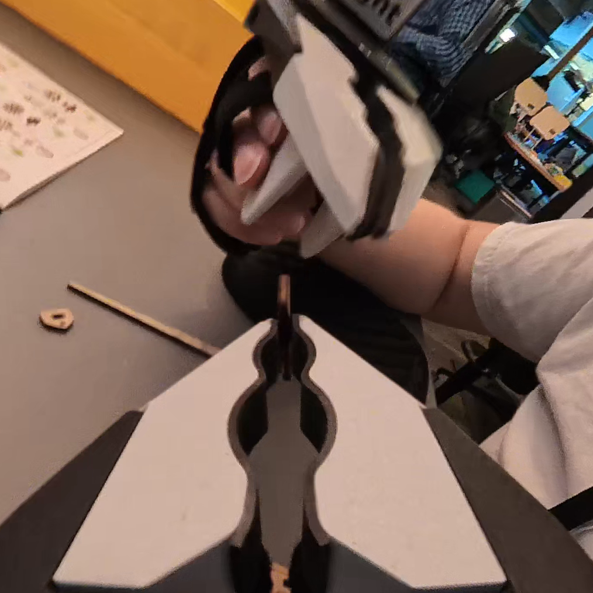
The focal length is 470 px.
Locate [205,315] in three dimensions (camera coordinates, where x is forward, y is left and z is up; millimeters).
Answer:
(293, 56, -15)

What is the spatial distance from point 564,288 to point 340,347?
11.70 inches

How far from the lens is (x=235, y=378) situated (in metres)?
0.103

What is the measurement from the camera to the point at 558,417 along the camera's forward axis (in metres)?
0.303

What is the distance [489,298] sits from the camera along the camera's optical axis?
0.394m

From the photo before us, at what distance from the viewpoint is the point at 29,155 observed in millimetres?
296

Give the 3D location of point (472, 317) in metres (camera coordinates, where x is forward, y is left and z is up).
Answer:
(0.422, -0.157, -0.024)

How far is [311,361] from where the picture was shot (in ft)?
0.367

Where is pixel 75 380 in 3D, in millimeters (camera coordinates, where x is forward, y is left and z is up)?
(207, 99, -40)

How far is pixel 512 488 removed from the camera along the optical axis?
0.244 feet

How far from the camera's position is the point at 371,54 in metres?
0.212

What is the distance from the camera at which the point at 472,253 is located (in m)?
0.415

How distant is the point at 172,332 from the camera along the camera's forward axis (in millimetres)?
259
